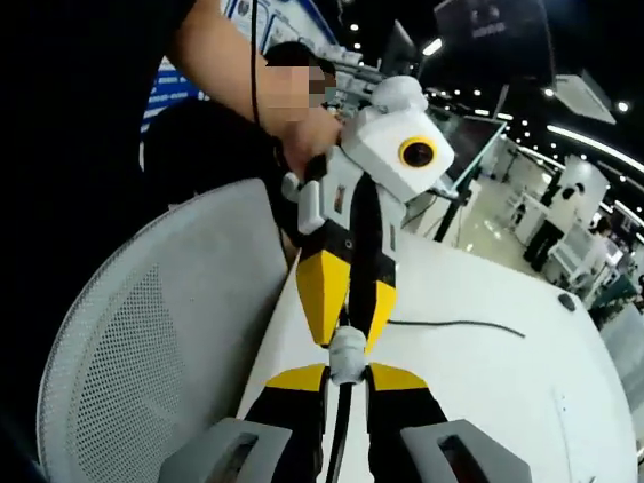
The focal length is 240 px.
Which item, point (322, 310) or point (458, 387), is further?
point (458, 387)

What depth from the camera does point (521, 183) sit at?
390.9cm

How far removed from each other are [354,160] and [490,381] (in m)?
0.403

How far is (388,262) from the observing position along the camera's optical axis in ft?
0.534

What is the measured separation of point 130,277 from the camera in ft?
0.538

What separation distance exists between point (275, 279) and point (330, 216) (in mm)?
265

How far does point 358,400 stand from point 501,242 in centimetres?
363.7

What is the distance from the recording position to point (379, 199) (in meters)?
0.185

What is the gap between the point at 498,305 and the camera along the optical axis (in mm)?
454

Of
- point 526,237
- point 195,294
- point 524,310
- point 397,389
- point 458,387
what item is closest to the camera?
point 397,389

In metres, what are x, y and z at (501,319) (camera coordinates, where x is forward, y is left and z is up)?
(0.412, -0.400, -0.175)

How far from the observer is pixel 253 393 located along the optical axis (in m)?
0.229

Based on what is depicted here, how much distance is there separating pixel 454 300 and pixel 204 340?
0.458 metres

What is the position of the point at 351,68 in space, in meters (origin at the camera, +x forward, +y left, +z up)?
(3.301, -0.446, 2.932)

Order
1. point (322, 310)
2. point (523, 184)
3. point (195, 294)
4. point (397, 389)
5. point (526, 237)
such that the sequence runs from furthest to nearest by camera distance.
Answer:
1. point (523, 184)
2. point (526, 237)
3. point (195, 294)
4. point (322, 310)
5. point (397, 389)

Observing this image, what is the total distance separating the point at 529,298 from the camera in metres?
0.508

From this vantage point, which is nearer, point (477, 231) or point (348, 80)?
point (477, 231)

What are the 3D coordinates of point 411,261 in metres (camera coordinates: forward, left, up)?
(0.520, -0.201, -0.045)

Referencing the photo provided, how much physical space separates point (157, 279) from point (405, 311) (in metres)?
0.371

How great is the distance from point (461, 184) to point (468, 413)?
2.086 ft

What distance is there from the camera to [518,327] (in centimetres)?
39.9

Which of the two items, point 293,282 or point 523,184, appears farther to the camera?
point 523,184

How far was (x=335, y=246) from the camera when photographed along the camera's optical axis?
0.449 feet
